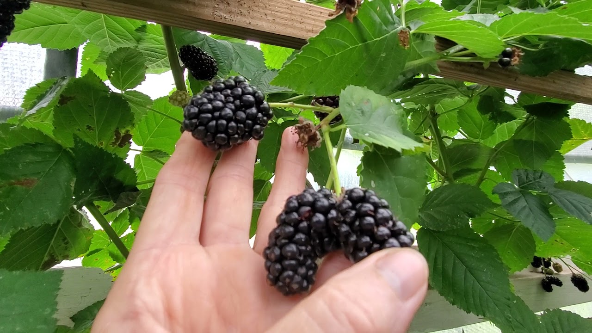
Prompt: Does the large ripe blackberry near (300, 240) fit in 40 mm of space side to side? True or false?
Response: True.

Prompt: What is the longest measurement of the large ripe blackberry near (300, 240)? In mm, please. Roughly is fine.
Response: 33 mm.

